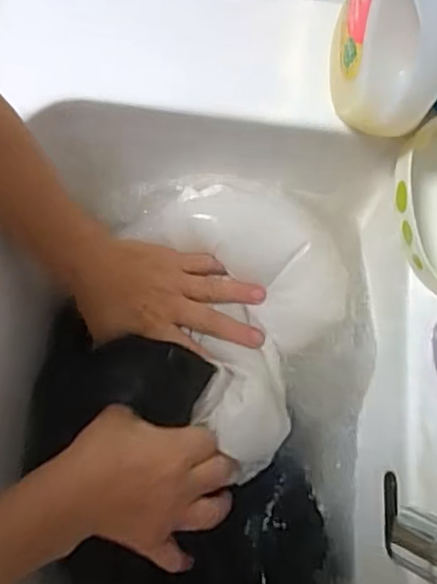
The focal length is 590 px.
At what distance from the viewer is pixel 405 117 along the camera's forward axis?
40.1 centimetres

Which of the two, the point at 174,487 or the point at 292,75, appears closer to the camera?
the point at 174,487

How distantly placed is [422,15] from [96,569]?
17.96 inches

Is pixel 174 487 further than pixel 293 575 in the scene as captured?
No

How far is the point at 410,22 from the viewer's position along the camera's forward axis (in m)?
0.343

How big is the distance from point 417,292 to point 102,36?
348mm

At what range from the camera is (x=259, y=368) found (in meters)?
0.517

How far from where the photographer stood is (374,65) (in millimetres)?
391

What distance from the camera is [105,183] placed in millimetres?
546

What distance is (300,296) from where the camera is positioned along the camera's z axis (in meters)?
0.508

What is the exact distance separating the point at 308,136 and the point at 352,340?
169 millimetres

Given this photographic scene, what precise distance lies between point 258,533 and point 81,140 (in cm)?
34.5

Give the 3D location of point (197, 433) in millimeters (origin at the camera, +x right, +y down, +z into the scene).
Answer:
(-17, 96, 476)

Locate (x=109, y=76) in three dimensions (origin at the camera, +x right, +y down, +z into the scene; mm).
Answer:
(-107, -211, 538)

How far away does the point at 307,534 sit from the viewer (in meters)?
0.540

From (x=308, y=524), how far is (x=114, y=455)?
18.8 cm

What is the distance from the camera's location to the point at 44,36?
1.648 ft

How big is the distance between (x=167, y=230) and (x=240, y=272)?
72 mm

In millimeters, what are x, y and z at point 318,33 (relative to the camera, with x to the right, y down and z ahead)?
(90, -229, 489)

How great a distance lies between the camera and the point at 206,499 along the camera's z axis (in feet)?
1.571
